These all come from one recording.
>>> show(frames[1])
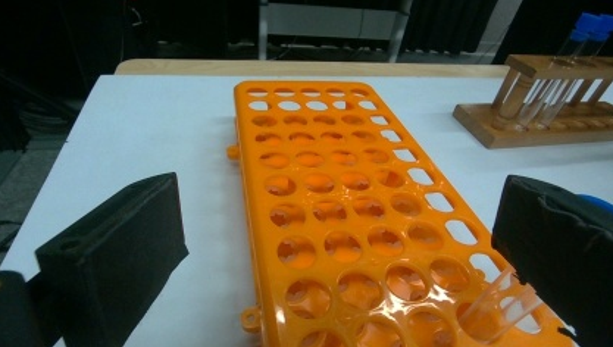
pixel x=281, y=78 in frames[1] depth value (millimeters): 439
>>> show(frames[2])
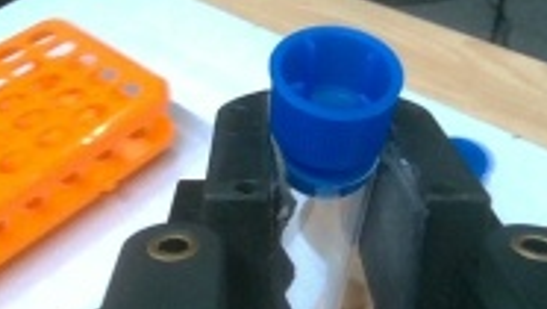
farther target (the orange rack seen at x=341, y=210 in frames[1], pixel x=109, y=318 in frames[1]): orange rack seen at x=341, y=210 in frames[1]
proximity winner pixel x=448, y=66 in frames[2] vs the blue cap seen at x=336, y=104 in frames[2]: blue cap seen at x=336, y=104 in frames[2]
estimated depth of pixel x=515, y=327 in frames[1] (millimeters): 129
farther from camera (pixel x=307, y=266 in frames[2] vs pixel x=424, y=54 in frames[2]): pixel x=424, y=54 in frames[2]
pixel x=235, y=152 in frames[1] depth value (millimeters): 248
